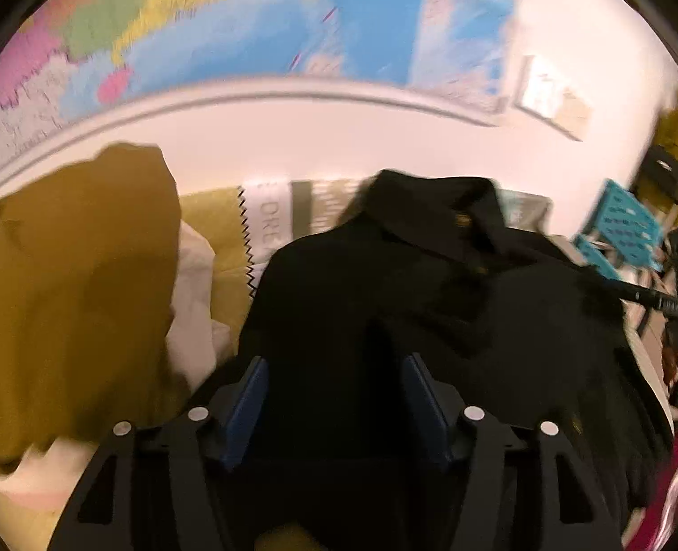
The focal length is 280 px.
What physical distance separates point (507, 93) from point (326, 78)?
26.0cm

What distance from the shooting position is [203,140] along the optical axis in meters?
0.224

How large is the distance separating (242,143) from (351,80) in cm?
12.6

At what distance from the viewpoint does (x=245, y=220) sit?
277 millimetres

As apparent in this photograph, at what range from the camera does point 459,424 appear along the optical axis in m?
0.068

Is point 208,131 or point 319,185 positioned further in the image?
point 319,185

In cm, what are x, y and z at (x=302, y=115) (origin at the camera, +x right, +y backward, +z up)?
(-3.6, -24.3, 16.0)

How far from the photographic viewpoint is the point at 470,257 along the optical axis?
262 millimetres

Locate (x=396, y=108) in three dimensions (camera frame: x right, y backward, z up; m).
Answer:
(0.064, -0.264, 0.186)

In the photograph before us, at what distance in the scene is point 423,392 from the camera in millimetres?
88

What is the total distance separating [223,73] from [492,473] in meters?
0.296

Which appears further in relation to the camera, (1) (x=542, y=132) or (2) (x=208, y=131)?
(1) (x=542, y=132)

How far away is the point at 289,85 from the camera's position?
0.702 ft

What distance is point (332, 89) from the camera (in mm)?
229

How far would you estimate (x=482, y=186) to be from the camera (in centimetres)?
31.4

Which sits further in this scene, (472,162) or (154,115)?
(472,162)

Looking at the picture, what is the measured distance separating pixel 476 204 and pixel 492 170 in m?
0.143
